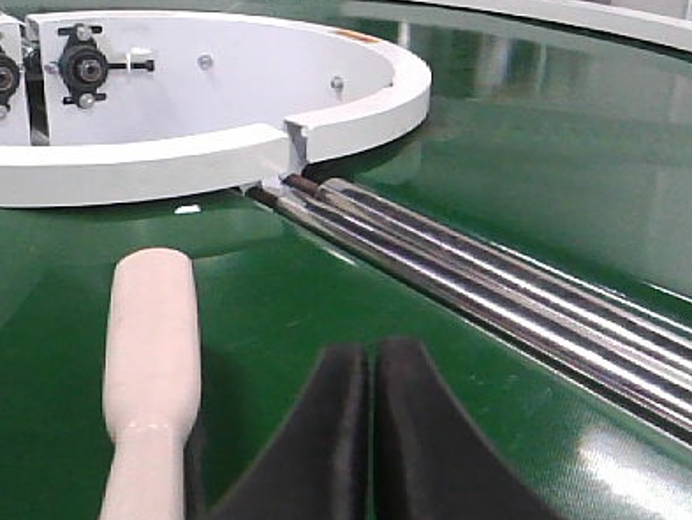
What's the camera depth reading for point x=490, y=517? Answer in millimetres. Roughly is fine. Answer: 80 millimeters
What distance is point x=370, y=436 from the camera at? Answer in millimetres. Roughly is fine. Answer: 105 millimeters
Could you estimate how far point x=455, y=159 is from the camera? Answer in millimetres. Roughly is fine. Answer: 772 millimeters
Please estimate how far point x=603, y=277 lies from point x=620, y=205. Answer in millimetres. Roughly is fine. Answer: 140 millimeters
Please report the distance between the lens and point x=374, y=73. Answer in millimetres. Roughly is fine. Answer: 961 millimeters
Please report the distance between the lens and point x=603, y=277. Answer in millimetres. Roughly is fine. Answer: 566 millimeters
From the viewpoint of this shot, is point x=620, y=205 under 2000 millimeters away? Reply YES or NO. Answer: YES
